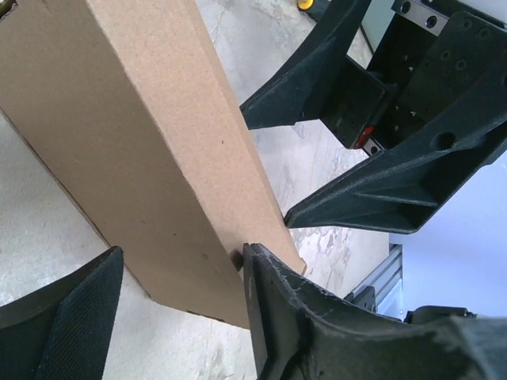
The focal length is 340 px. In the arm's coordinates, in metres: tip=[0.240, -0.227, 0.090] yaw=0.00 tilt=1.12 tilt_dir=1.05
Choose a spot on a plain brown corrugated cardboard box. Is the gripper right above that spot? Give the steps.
Plain brown corrugated cardboard box: at (98, 71)
Where the gripper would land: (118, 240)
Error right in the picture ≈ -0.049 m
Error up in the picture ≈ 0.062 m
Picture right, in the arm's axes = (cos(yaw), sin(yaw)) = (cos(0.00), sin(0.00)) = (1.000, 0.000)
Picture up, in the arm's axes = (-sin(yaw), cos(yaw)) = (0.000, 1.000)
Move = error right · picture right + error up · picture up = -0.049 · (1.000, 0.000) + 0.062 · (0.000, 1.000) = (-0.049, 0.062) m
Goal = tip + move = (0.240, -0.227) + (-0.049, 0.062) = (0.191, -0.165) m
Distance to move = √((-0.049)² + 0.062²) = 0.079 m
Lined up (within 0.02 m)? 0.079 ≥ 0.02, so no
